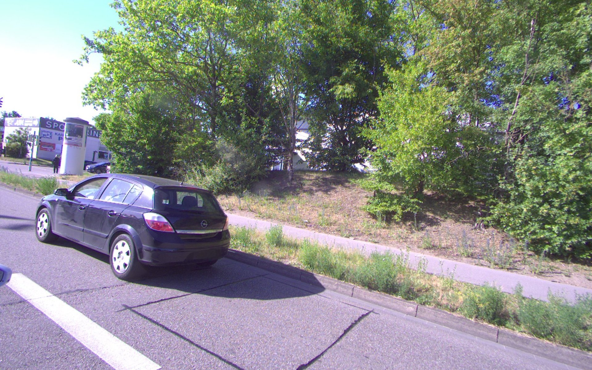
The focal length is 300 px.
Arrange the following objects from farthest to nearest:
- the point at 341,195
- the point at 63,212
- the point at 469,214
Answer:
1. the point at 341,195
2. the point at 469,214
3. the point at 63,212

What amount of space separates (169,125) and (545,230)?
57.2ft

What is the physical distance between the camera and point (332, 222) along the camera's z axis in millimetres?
10746

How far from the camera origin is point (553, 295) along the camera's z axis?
5.22m

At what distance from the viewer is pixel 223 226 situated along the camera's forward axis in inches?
188

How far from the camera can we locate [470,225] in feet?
32.1

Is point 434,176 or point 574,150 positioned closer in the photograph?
point 574,150

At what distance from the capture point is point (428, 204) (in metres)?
11.3

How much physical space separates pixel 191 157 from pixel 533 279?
1555 centimetres

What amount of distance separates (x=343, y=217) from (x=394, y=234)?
210 centimetres

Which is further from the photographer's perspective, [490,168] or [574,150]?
[490,168]

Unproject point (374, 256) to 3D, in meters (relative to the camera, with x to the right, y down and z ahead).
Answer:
(1.69, 1.34, 6.69)

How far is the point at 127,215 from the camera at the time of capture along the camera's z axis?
14.3 ft

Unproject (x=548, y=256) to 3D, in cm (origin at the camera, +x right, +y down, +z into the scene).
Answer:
(649, 156, 786)

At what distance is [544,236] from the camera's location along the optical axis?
765 centimetres

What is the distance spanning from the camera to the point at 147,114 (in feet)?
57.1

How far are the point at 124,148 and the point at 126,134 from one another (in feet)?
2.73

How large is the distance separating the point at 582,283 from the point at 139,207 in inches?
357

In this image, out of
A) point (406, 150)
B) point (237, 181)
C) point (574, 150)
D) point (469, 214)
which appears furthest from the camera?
point (237, 181)

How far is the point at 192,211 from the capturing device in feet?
14.7

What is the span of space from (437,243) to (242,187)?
915 cm

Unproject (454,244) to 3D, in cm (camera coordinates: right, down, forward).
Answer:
(457, 144, 889)
